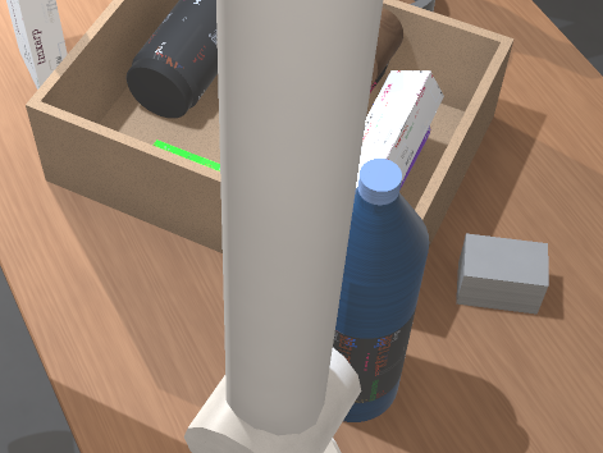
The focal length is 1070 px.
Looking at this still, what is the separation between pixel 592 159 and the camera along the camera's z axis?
117.8cm

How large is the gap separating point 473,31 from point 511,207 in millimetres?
189

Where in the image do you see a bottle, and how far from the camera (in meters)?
(379, 287), 0.799 meters

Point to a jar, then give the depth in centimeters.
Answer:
(178,58), 113.7 centimeters

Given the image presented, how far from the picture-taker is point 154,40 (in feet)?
3.788

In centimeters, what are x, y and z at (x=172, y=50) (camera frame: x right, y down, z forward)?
(-13.8, -18.7, 113.9)

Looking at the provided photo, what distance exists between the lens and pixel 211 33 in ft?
3.835

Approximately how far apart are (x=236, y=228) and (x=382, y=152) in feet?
1.569

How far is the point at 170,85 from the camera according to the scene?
1.135 meters

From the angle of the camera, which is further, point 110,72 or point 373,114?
point 110,72

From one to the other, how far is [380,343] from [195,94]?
41.3 cm

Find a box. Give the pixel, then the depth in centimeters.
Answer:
(30,4), 109.1 centimeters

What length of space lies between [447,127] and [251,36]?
767 millimetres

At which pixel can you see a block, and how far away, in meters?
[502,274], 1.025 meters

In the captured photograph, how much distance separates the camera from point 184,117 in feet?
3.919

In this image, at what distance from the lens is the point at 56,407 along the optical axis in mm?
1741

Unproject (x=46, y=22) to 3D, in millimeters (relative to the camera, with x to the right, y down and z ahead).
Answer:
(-267, -214, 1119)

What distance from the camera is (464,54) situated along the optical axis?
1.145 m

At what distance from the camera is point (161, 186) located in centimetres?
104.5
